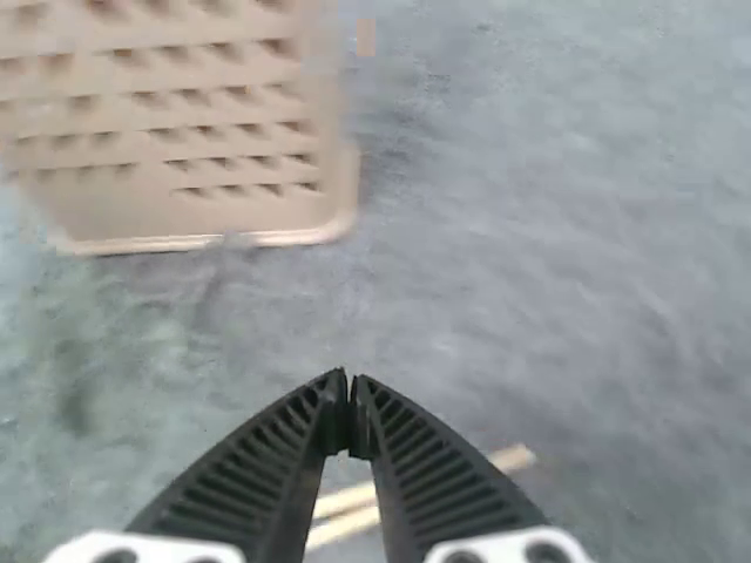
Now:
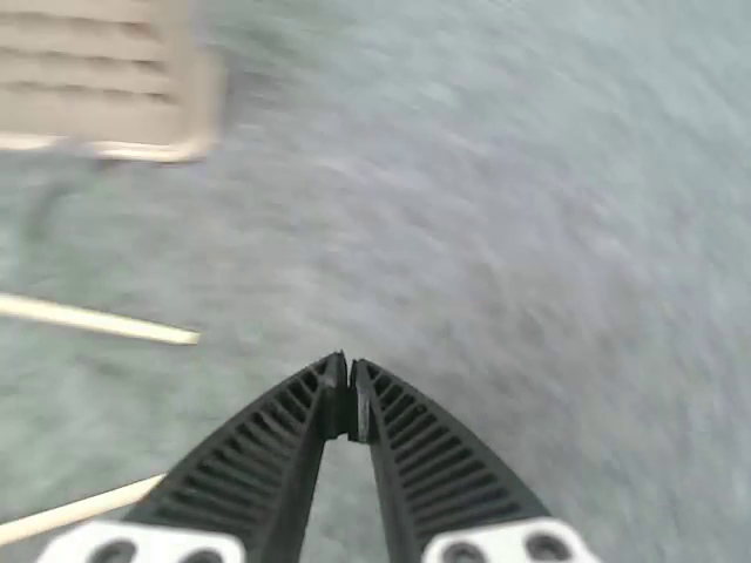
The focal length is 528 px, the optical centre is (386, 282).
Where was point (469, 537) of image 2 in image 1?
on the gripper
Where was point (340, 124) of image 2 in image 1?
[476, 188]
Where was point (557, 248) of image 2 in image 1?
out of view
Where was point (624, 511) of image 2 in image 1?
out of view
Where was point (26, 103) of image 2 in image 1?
[191, 202]
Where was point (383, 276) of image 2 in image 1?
[536, 341]
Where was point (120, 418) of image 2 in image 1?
hidden
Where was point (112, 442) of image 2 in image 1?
hidden
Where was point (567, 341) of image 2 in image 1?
out of view
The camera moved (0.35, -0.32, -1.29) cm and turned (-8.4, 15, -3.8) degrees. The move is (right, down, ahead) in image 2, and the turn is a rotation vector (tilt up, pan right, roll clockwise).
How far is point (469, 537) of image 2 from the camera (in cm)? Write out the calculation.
Same point in image 1: it moves with the camera, so can't triangulate
Depth ≈ 7.7 cm
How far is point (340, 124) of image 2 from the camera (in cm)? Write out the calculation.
Same point in image 1: (476, 188)
Lens distortion: small
Without the rotation = (476, 188) rotated by (8.4, -15, 3.8) degrees = (346, 108)
Shift in y = 108 − 124 = -16 px
Pixels from centre = 108 − 282 = -174 px
Depth = (focal length × move down − pixels from centre × move ahead) / shift = (528 × (-0.32) − (-174) × (-1.29)) / (-16) = (-168.96 − 224.46) / (-16) = -393.42 / (-16) = 24.6 cm
